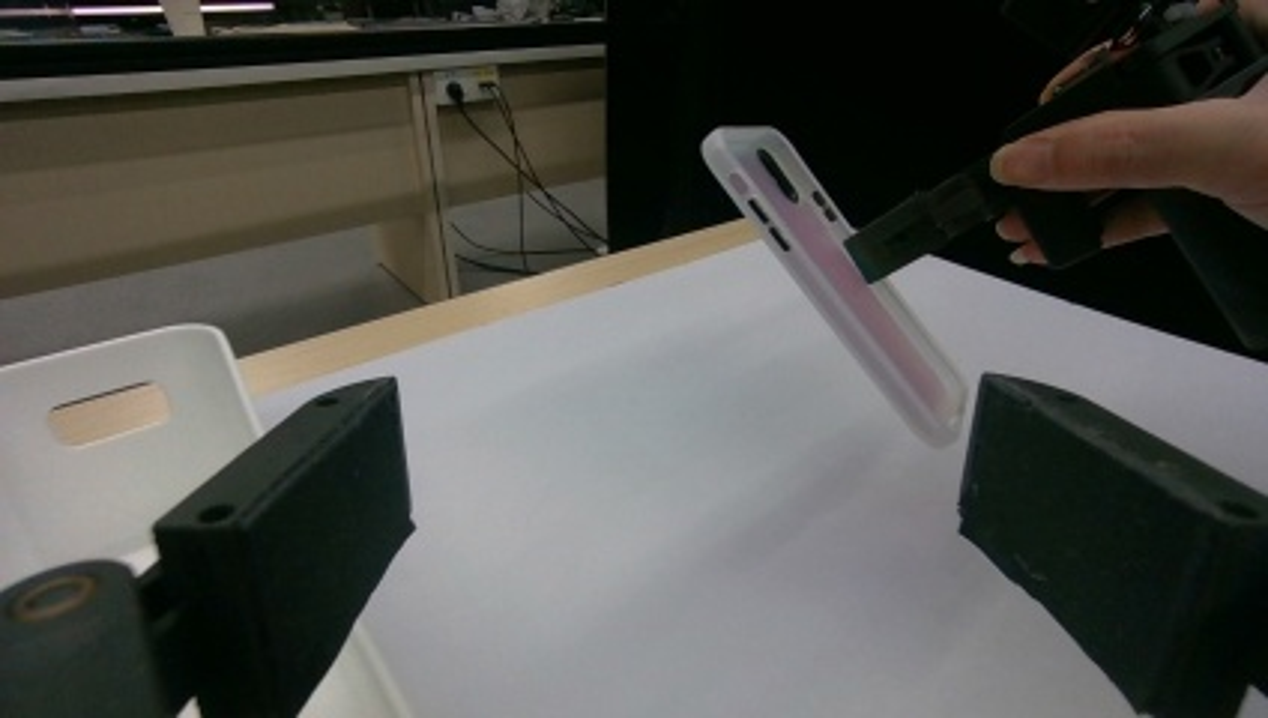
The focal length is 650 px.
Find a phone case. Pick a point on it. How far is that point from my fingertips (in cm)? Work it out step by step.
Where the fingertips would meet: at (688, 402), depth: about 11.4 cm
Phone case: at (758, 169), depth: about 25.4 cm
Ahead = object depth - fingertip depth = 25.4 - 11.4 = 14.0 cm
Right of the fingertips: about 3.9 cm
Down from the fingertips: about -8.2 cm
Distance = sqrt(ahead^2 + right^2 + down^2) = sqrt(14.0^2 + 3.9^2 + (-8.2)^2) = 16.7 cm
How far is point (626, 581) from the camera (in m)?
0.291
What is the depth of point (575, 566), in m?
0.297
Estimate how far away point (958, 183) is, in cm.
24.1
